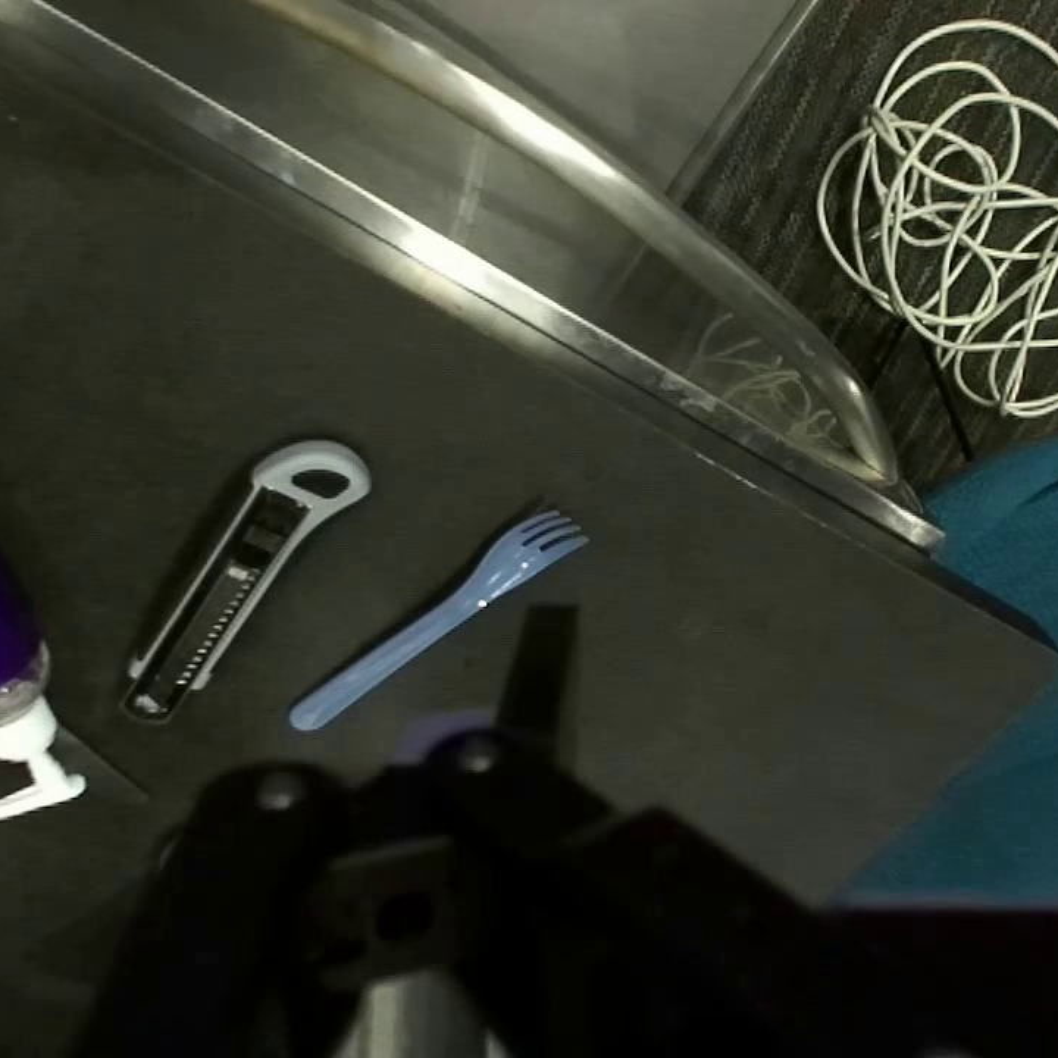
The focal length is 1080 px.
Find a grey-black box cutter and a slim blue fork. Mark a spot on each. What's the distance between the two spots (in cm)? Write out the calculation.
Grey-black box cutter: at (244, 582), depth ≈ 44.3 cm
Slim blue fork: at (443, 625), depth ≈ 48.5 cm
Difference in the image plane ≈ 7.5 cm
Depth difference = 48.5 − 44.3 = 4.2 cm
Straight-line distance = √(difference in the image plane² + depth difference²) = √(7.5² + 4.2²) = 8.6 cm
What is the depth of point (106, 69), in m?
0.380
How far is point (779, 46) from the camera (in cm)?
120.8
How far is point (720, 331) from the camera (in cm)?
55.1
